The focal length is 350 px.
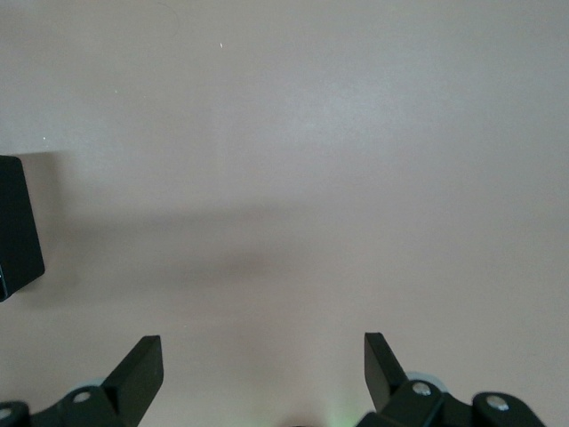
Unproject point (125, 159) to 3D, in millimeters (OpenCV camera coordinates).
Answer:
(-284, -97, 603)

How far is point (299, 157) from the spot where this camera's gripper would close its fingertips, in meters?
0.46

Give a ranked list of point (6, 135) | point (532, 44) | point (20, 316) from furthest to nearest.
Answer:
point (20, 316) → point (6, 135) → point (532, 44)

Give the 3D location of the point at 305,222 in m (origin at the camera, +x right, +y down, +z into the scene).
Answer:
(0.033, 0.014, 0.617)

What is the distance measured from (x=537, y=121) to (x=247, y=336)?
0.64 m

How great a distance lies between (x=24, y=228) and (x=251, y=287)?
40.8cm

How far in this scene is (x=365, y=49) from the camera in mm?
559

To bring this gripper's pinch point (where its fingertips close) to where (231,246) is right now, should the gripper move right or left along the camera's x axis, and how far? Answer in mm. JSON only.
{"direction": "left", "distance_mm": 90}

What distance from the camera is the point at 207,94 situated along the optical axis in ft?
1.90

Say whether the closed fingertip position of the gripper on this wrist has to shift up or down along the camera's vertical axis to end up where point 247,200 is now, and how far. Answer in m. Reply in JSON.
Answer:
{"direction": "up", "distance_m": 0.085}

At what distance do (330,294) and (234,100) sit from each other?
1.261 feet

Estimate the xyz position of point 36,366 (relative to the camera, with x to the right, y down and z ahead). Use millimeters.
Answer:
(-503, 306, 687)

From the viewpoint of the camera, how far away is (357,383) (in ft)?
2.21

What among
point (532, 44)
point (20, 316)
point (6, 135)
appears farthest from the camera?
point (20, 316)

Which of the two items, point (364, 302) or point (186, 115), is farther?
point (364, 302)

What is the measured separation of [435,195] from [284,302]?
333 mm

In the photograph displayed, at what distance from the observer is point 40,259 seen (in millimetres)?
629

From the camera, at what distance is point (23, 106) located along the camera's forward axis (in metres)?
0.59

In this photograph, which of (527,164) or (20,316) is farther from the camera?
(20,316)

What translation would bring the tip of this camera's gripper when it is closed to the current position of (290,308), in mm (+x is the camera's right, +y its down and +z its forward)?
(17, 116, 485)

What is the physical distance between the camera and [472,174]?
0.59 metres

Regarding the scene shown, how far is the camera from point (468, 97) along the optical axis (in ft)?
1.87

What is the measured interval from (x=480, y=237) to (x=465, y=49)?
320 mm

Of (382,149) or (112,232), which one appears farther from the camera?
(112,232)

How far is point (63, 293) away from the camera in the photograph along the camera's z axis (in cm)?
65.5

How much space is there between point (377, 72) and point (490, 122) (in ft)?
0.69

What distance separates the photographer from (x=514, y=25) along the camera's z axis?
1.791 ft
